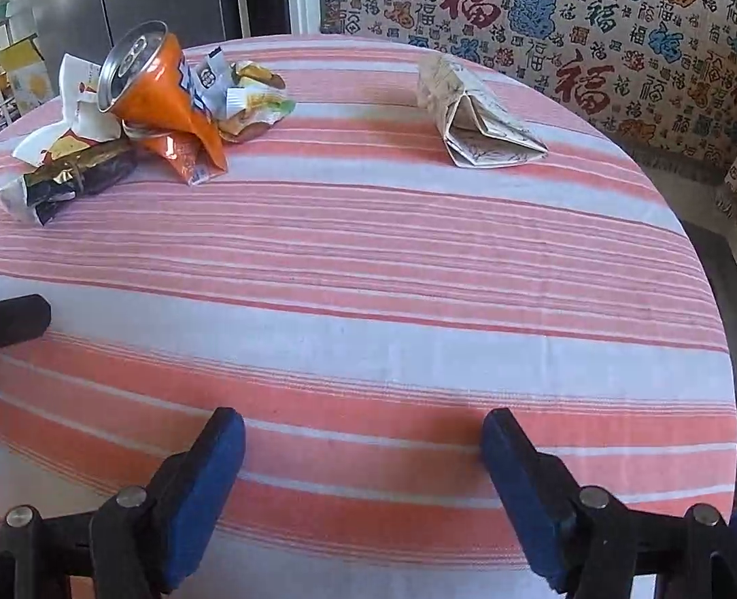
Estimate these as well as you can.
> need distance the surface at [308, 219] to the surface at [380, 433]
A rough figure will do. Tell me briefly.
Around 108 millimetres, point to point.
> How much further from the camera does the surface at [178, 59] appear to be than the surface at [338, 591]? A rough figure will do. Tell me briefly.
89 millimetres behind.
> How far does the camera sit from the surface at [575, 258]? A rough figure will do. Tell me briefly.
Looks like 175 millimetres.
